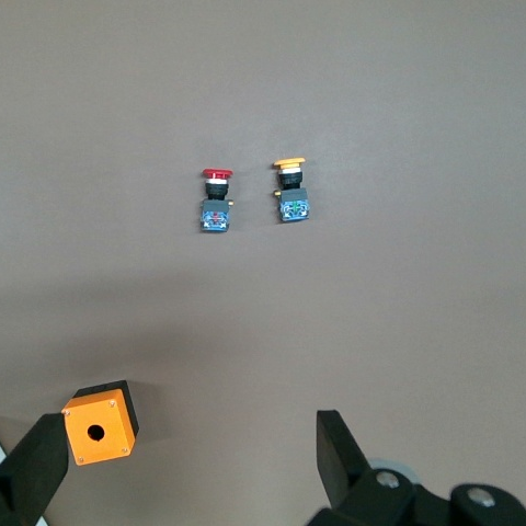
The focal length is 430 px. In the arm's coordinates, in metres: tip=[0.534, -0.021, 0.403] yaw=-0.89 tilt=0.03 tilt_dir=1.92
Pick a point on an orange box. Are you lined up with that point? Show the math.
Orange box: at (101, 416)
Spot straight below the gripper: (218, 277)
Error right in the picture ≈ -0.146 m
Error up in the picture ≈ -0.165 m
Picture right, in the arm's axes = (cos(yaw), sin(yaw)) = (cos(-0.89), sin(-0.89)) = (0.629, -0.777)
Picture up, in the arm's axes = (-sin(yaw), cos(yaw)) = (0.777, 0.629)
Move = error right · picture right + error up · picture up = -0.146 · (0.629, -0.777) + (-0.165) · (0.777, 0.629) = (-0.220, 0.010) m
New position = tip + move = (0.534, -0.021) + (-0.220, 0.010) = (0.314, -0.011) m
Distance to move = √((-0.220)² + 0.010²) = 0.220 m
Lined up (within 0.02 m)? 0.220 ≥ 0.02, so no
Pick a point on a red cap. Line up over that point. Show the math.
Red cap: at (210, 172)
Spot straight below the gripper: (218, 277)
Error right in the picture ≈ -0.006 m
Error up in the picture ≈ 0.135 m
Picture right, in the arm's axes = (cos(yaw), sin(yaw)) = (cos(-0.89), sin(-0.89)) = (0.629, -0.777)
Picture up, in the arm's axes = (-sin(yaw), cos(yaw)) = (0.777, 0.629)
Move = error right · picture right + error up · picture up = -0.006 · (0.629, -0.777) + 0.135 · (0.777, 0.629) = (0.101, 0.090) m
New position = tip + move = (0.534, -0.021) + (0.101, 0.090) = (0.635, 0.069) m
Distance to move = √(0.101² + 0.090²) = 0.135 m
Already lined up (within 0.02 m)? 0.135 ≥ 0.02, so no
